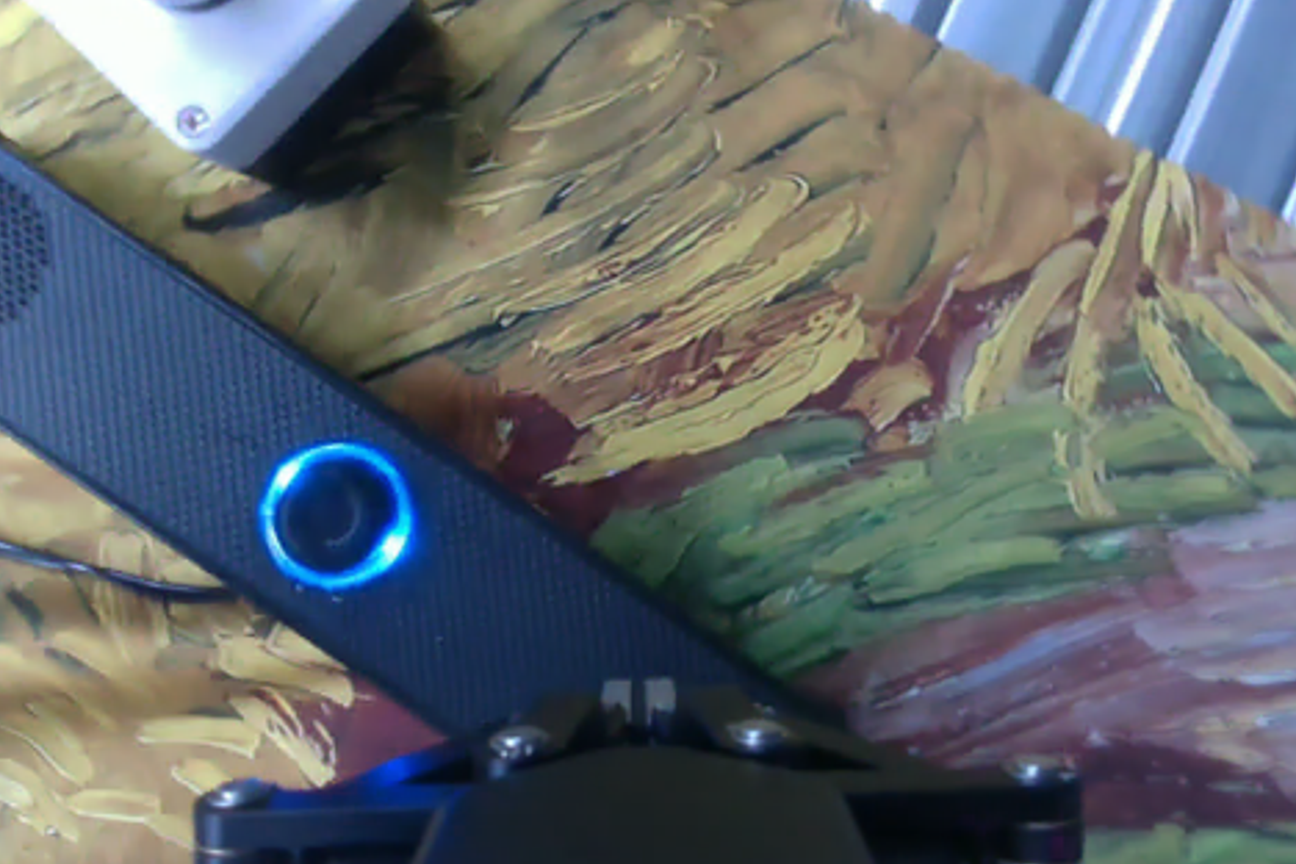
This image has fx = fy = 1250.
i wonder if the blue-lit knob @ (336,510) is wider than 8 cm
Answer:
No
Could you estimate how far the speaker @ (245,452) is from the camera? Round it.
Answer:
It's roughly 31 cm from the lens.
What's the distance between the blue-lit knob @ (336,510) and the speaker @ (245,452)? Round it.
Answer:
That's roughly 3 cm.
